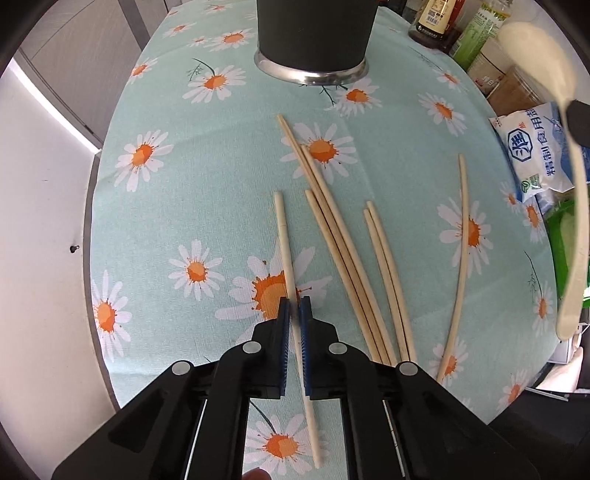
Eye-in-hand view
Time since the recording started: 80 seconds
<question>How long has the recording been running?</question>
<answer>80 seconds</answer>
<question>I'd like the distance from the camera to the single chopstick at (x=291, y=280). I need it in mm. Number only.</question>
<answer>132</answer>
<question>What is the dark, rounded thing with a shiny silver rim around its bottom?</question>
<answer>It looks like a black cylindrical container with a silver metal base.</answer>
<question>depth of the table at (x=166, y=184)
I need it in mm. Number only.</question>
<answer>143</answer>
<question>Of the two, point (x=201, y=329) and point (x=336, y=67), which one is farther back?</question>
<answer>point (x=336, y=67)</answer>
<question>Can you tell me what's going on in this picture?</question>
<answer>A black two-jawed gripper reaches over a flower-patterned cloth with several thin wooden sticks scattered on it, near a black container, bottles and packets.</answer>
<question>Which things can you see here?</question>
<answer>Wooden sticks, floral cloth, black gripper, black container, bottles, packets, wooden spoon</answer>
